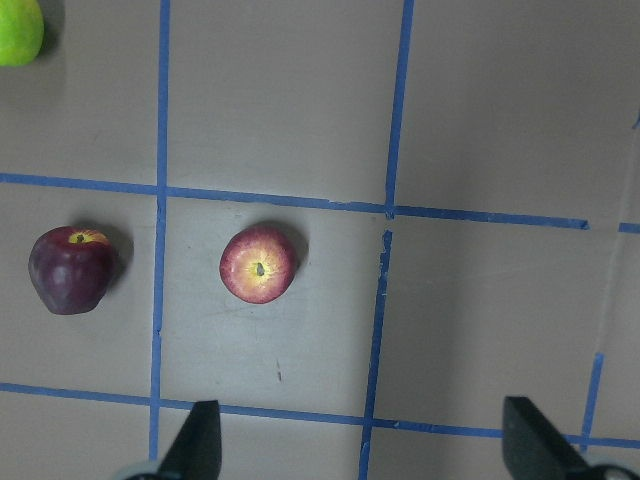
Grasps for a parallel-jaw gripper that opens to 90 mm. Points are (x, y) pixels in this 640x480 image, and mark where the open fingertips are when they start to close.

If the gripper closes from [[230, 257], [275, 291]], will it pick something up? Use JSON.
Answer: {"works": false, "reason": "too_narrow"}

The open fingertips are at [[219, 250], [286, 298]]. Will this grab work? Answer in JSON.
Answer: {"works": true}

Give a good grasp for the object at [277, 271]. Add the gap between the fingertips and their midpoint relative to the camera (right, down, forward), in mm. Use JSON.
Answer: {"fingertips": [[226, 231], [295, 291]], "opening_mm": 90, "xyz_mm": [-60, 20, 459]}

